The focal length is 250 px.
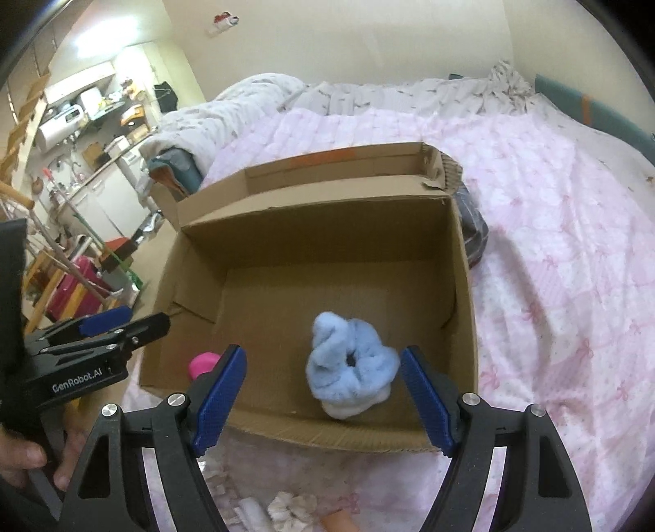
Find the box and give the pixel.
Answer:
(463, 287)

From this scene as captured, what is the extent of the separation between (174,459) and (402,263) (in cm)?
26.8

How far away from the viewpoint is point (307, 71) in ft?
3.67

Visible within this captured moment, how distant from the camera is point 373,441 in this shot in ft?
0.46

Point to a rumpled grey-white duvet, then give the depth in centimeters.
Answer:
(254, 102), 70.3 centimeters

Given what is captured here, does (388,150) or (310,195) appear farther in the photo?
(388,150)

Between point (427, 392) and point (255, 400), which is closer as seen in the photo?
point (427, 392)

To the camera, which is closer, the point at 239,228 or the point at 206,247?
the point at 239,228

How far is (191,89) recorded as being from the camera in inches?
90.70

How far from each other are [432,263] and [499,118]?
2.526 feet

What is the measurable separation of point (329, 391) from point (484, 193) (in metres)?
0.39

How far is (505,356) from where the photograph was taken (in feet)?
0.66

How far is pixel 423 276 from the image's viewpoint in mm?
259

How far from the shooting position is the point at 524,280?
0.23 meters

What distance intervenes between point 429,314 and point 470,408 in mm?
184

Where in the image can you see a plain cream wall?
(348, 41)

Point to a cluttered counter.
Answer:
[104,169]

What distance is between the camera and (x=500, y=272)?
0.26m

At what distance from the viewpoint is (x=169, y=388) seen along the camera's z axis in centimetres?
21.6

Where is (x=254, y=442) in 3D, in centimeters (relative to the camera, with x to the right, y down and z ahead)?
(-7.0, 15.7, 20.8)

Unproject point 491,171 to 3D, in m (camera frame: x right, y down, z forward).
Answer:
(0.324, -0.219, 0.376)

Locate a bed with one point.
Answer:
(565, 229)
